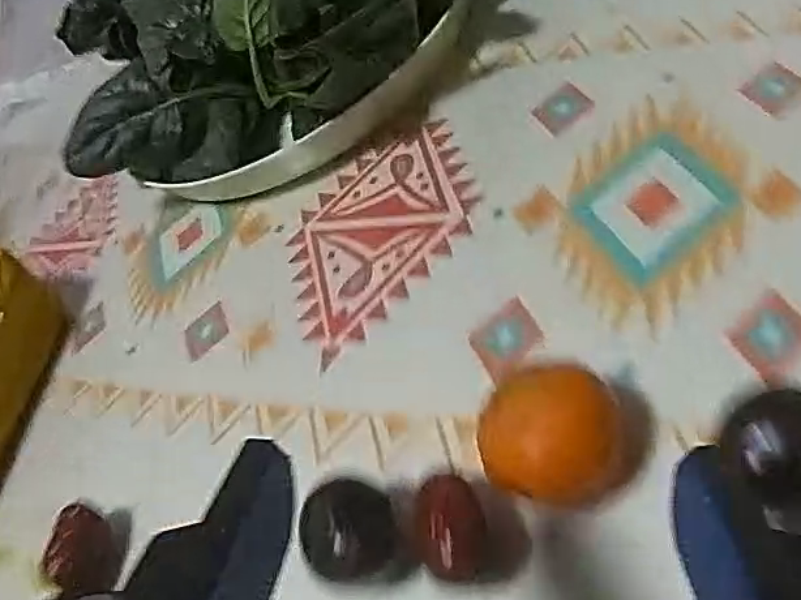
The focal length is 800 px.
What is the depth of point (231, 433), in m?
0.233
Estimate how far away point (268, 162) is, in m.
0.280
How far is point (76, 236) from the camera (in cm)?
34.9
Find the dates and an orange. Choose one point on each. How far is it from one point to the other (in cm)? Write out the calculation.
Dates: pixel (448, 532), depth ≈ 16.7 cm
Orange: pixel (552, 435), depth ≈ 15.8 cm
Difference in the image plane ≈ 3.2 cm
Depth difference = 16.7 - 15.8 = 0.9 cm
Total distance = sqrt(difference in the image plane^2 + depth difference^2) = sqrt(3.2^2 + 0.9^2) = 3.3 cm
